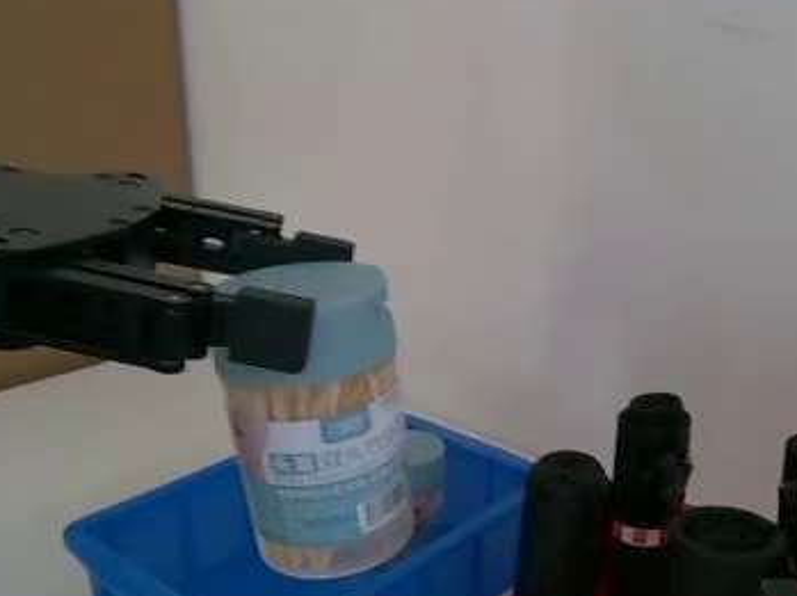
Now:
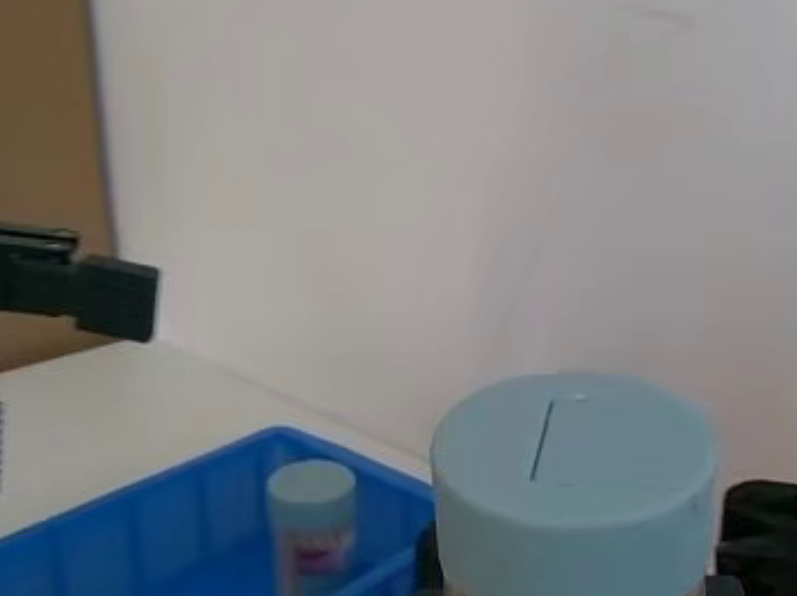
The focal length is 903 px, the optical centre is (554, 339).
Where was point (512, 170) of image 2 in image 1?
[579, 166]
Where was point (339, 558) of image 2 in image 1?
[430, 515]
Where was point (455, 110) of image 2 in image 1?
[526, 113]
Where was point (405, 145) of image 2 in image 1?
[478, 145]
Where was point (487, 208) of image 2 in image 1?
[555, 202]
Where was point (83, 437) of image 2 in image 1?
[181, 416]
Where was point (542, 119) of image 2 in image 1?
[607, 120]
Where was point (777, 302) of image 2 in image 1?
out of view
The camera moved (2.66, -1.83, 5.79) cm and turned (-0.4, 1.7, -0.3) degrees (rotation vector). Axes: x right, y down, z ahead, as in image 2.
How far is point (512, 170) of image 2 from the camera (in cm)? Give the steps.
Same point in image 1: (579, 166)
Lens distortion: small
Without the rotation = (579, 166) rotated by (0.4, -1.7, 0.3) degrees = (553, 160)
Parallax in x = 553 − 512 = 41 px
Pixels from centre = 553 − 554 = -1 px
Depth = (focal length × move right − pixels from centre × move ahead) / parallax = (903 × 2.66 − (-1) × 5.79) / 41 = (2401.98 − (-5.79)) / 41 = 2407.77 / 41 = 58.7 cm
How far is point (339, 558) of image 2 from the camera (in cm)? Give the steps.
Same point in image 1: (430, 515)
Lens distortion: small
Without the rotation = (430, 515) rotated by (0.4, -1.7, 0.3) degrees = (402, 509)
Parallax in x = 402 − 339 = 63 px
Pixels from centre = 402 − 554 = -152 px
Depth = (focal length × move right − pixels from centre × move ahead) / parallax = (903 × 2.66 − (-152) × 5.79) / 63 = (2401.98 − (-880.08)) / 63 = 3282.06 / 63 = 52.1 cm
